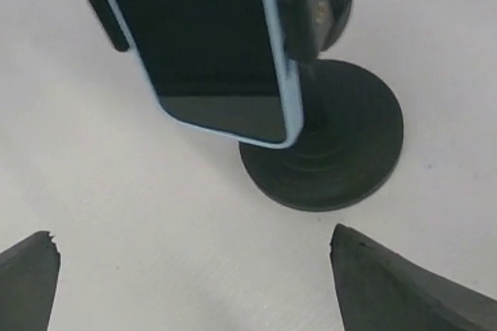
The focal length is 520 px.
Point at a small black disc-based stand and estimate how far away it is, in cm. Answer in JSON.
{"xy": [346, 150], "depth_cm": 33.4}
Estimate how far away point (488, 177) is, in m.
0.32
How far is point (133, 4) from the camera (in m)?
0.20
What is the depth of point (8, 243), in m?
0.41
